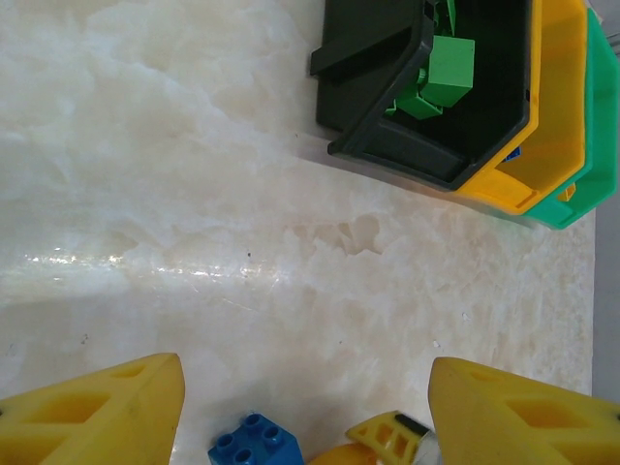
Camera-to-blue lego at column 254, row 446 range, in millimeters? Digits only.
180
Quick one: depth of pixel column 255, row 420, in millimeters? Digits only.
194
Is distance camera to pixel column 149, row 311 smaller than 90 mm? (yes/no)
No
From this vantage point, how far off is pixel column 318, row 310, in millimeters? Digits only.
229
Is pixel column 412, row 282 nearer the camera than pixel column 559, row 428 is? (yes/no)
No
